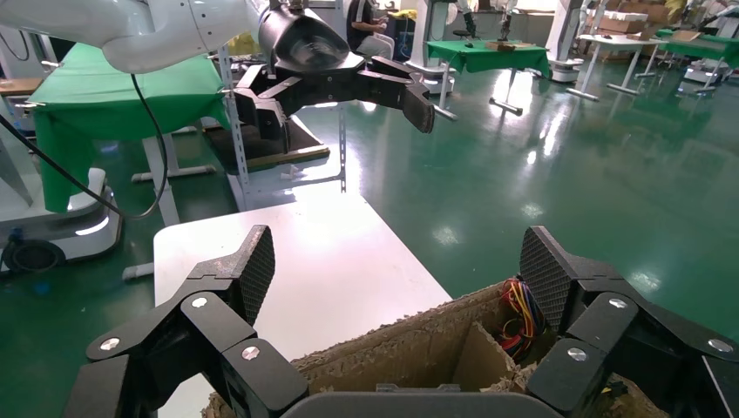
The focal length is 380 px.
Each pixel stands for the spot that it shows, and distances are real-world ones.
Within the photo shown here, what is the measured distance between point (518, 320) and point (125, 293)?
161.2 centimetres

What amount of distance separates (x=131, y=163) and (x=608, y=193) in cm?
324.0

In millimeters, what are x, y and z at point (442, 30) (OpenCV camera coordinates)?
(778, -2037, 4196)

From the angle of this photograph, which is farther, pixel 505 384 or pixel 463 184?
pixel 463 184

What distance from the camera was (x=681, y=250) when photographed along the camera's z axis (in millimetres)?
2118

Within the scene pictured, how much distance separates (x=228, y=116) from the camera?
1.403 meters

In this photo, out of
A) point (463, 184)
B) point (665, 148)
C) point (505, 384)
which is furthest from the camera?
point (665, 148)

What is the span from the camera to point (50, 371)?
4.129 ft

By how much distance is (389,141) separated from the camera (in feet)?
10.453

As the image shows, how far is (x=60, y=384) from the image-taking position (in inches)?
48.03

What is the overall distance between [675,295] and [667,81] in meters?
5.123

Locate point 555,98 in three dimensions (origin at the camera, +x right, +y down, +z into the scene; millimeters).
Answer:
(2122, -1328, 4373)

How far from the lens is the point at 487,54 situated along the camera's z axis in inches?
130.57

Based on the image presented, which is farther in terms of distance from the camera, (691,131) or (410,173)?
(691,131)

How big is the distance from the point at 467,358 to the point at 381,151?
8.671 feet

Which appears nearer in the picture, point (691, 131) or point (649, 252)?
point (649, 252)

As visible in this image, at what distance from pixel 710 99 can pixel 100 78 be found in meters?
6.386

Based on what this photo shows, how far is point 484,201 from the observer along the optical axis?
241.4 centimetres

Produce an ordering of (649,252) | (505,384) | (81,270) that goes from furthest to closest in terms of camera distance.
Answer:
1. (649,252)
2. (81,270)
3. (505,384)

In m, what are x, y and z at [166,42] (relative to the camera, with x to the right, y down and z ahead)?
(-0.273, -0.228, 0.502)

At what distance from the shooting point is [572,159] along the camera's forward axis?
3014 mm

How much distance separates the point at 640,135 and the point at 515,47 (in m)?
1.463

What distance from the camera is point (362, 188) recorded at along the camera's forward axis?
100.09 inches
